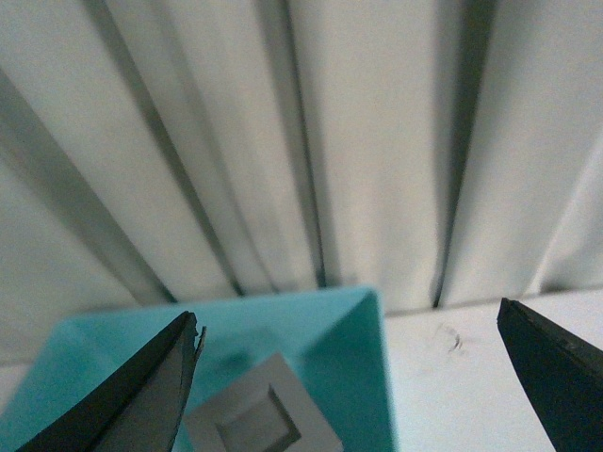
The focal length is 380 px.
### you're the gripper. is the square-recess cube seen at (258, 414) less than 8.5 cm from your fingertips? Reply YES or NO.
NO

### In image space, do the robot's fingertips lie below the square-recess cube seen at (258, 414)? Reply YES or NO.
NO

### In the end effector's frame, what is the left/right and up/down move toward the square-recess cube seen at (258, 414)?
4.0 cm to the left and 18.4 cm down

